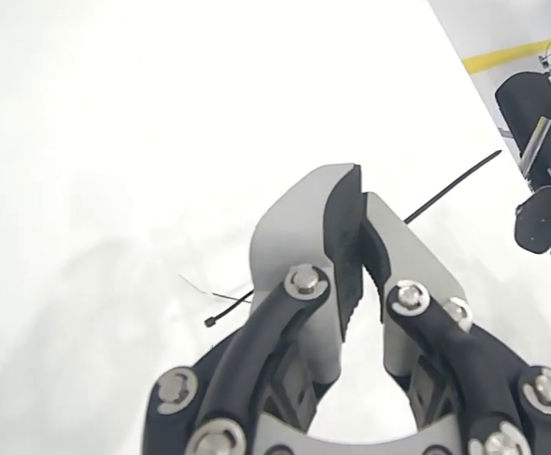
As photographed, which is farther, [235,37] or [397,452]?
[235,37]

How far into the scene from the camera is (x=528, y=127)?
97.7 centimetres

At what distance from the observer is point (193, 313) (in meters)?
0.266

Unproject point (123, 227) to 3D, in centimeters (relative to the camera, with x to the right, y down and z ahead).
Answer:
(-9.4, -0.1, 26.2)

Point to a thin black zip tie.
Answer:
(431, 203)

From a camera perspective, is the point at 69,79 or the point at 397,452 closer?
the point at 397,452

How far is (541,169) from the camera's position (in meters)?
1.003

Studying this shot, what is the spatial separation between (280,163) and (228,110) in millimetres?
62

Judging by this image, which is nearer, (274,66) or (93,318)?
(93,318)

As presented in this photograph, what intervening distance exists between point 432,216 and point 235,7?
0.300m

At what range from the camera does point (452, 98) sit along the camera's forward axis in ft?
1.707

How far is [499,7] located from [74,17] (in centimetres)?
348.8

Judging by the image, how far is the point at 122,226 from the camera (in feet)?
0.859

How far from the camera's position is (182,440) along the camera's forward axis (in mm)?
74

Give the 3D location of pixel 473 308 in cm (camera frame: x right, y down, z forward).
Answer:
(22.0, 9.3, 40.4)

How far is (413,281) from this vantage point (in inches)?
3.32

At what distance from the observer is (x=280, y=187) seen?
1.082 ft

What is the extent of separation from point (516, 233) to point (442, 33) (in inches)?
16.81
